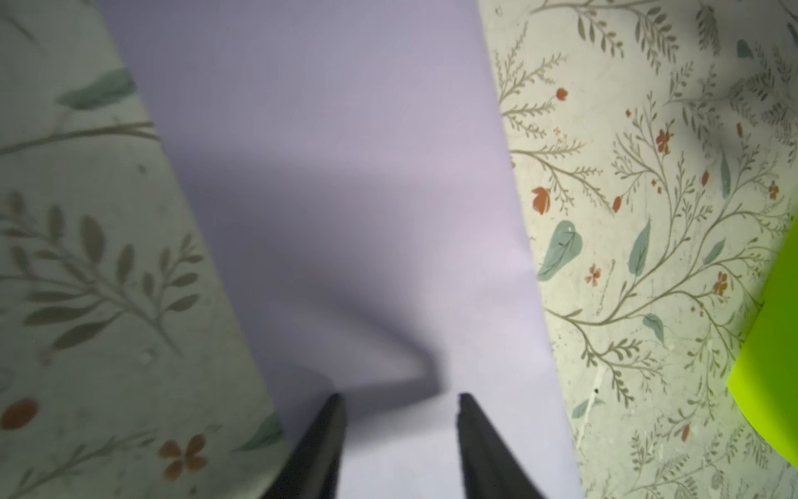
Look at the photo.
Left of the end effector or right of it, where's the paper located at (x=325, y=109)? Left.
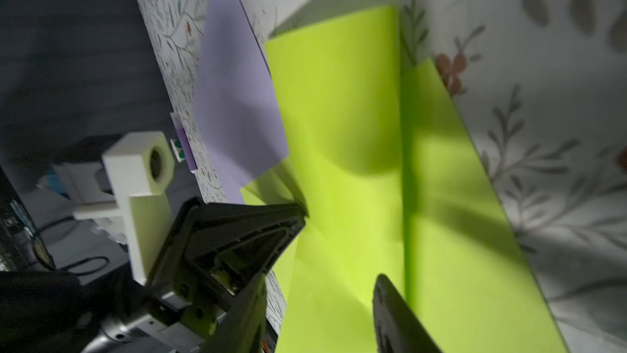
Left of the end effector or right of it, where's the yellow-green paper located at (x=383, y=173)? Right.
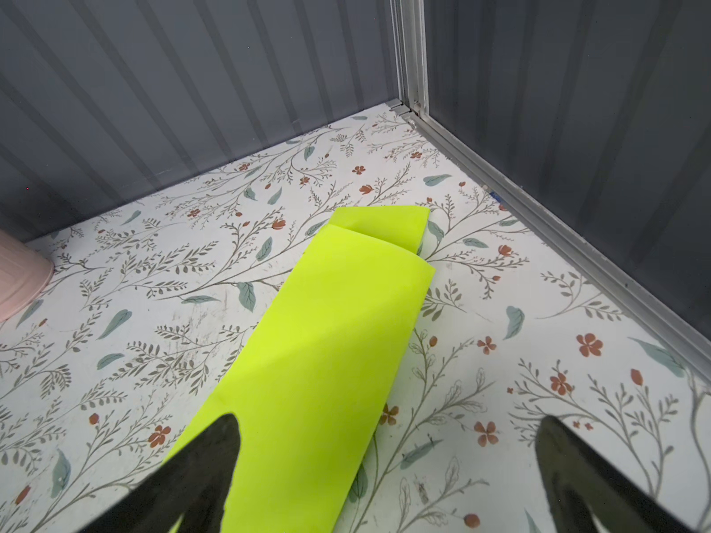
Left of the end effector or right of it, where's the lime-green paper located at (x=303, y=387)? Left.
